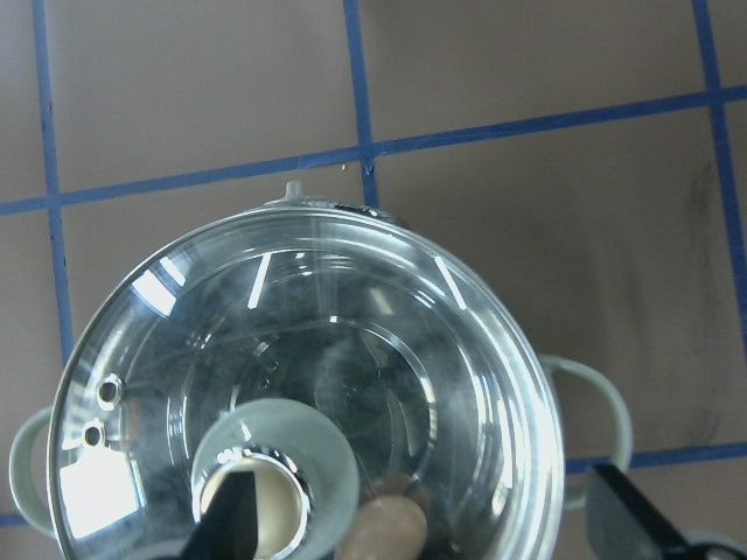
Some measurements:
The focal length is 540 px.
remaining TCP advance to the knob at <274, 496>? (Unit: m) 0.036 metres
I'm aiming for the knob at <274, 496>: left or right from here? left
